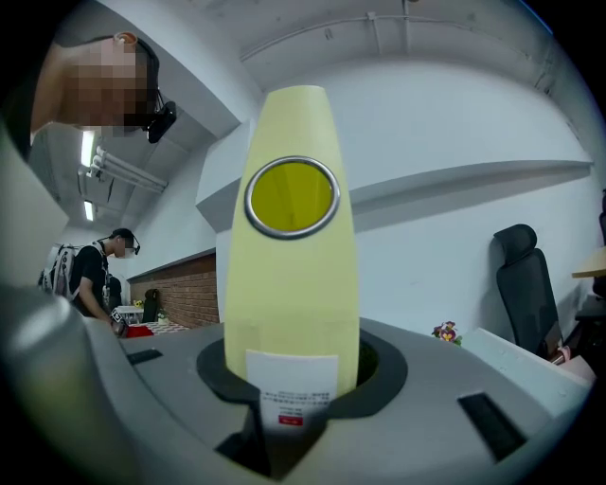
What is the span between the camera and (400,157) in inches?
19.53

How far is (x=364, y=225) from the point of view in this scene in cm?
67.4

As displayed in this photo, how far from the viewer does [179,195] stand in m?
1.365

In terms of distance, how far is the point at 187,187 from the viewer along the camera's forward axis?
1.314 metres

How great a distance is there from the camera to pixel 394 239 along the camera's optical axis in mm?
606

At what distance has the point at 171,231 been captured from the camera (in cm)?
124.7

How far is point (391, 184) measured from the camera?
54.9 cm

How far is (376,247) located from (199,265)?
55.18 inches

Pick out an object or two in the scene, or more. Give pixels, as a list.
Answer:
- person (95,275)

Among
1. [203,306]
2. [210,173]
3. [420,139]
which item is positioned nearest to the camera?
[420,139]

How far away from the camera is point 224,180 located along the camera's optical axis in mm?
631

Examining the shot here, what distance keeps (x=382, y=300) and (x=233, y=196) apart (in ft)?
2.829

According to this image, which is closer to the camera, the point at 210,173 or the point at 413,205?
the point at 413,205

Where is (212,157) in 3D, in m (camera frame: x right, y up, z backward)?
(-0.591, 0.552, -0.774)

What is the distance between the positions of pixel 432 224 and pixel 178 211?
212.8cm

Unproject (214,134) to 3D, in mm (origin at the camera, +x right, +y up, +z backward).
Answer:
(-616, 754, -770)

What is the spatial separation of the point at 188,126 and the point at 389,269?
2.624 m

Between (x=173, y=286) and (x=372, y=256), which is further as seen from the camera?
(x=173, y=286)
